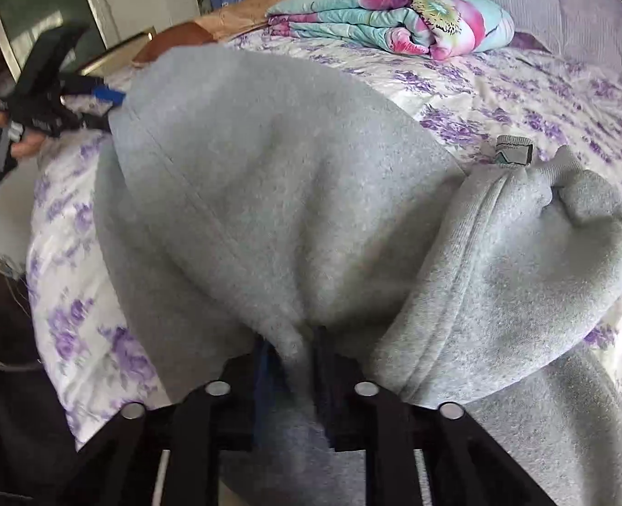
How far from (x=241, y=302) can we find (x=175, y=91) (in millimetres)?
210

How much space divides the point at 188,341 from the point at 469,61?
535 mm

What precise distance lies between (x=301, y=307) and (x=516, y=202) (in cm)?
12.2

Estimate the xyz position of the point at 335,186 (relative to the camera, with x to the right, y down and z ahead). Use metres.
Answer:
(0.012, -0.033, 0.139)

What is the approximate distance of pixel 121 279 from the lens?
134 millimetres

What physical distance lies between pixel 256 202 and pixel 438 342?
0.346 feet

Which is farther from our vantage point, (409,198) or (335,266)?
(409,198)

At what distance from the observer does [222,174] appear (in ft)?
0.51

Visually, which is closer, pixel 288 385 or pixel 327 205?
pixel 288 385

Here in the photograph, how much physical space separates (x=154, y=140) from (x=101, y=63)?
4.939 ft

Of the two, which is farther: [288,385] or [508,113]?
[508,113]

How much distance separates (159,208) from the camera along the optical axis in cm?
14.7

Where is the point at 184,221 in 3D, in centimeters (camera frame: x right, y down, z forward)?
(-6.7, -1.7, 14.0)

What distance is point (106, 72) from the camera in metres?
0.94

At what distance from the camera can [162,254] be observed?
137 millimetres

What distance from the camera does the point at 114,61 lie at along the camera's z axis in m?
0.94

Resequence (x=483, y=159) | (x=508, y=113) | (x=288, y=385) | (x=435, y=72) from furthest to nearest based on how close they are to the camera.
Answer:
1. (x=435, y=72)
2. (x=508, y=113)
3. (x=483, y=159)
4. (x=288, y=385)

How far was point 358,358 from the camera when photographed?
0.10m

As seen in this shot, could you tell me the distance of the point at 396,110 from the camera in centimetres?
17.2

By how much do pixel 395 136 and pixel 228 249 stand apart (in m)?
0.12

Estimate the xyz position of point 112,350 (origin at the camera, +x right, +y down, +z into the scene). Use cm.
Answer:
(-10.7, 5.2, 11.9)

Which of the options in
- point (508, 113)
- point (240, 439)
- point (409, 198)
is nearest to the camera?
point (240, 439)

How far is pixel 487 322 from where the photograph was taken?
0.10 metres
